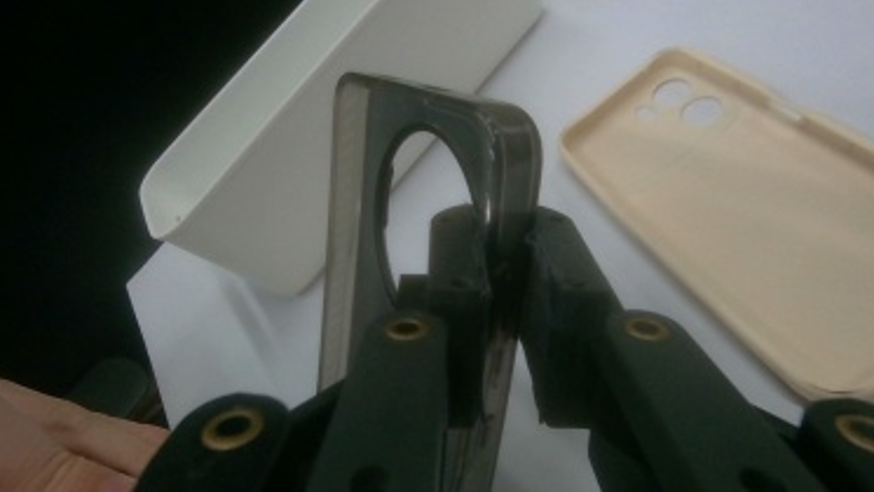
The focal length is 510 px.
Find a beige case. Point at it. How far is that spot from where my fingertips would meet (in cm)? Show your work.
Where the fingertips would meet: pixel (489, 250), depth ≈ 11.2 cm
Beige case: pixel (786, 216), depth ≈ 18.9 cm
Ahead = object depth − fingertip depth = 18.9 − 11.2 = 7.7 cm
Right of the fingertips ≈ 11.8 cm
Down from the fingertips ≈ -0.7 cm
Total distance = √(ahead² + right² + down²) = √(7.7² + 11.8² + (-0.7)²) = 14.1 cm
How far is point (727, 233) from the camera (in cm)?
19.8
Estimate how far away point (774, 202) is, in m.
0.195
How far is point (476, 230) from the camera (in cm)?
9.3
